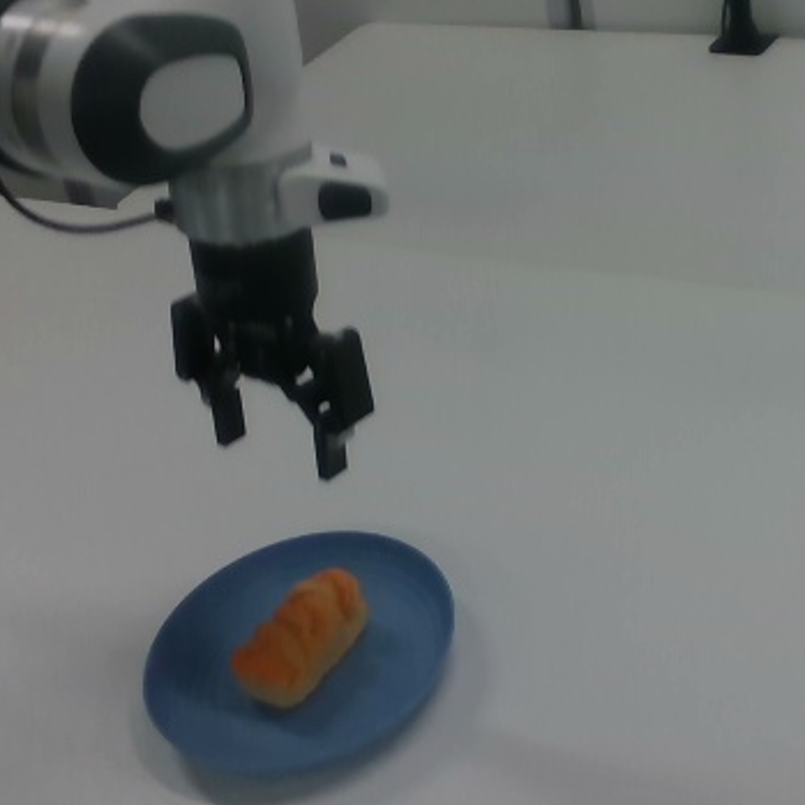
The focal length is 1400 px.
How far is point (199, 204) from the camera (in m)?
0.820
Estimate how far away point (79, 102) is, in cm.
70.4
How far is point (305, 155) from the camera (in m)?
0.840
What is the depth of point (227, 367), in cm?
90.9
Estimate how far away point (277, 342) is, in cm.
87.8
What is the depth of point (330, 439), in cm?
89.2
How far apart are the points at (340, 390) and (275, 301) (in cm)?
6.8
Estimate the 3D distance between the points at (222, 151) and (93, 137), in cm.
10.0
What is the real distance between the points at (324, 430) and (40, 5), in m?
0.302
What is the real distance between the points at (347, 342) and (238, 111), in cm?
16.7
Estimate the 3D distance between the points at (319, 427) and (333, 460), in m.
0.027
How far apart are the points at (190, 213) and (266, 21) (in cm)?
12.3
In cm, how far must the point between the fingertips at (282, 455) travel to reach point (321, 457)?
5.2
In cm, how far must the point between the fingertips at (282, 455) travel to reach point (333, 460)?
5.6
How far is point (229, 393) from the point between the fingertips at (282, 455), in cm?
5.6
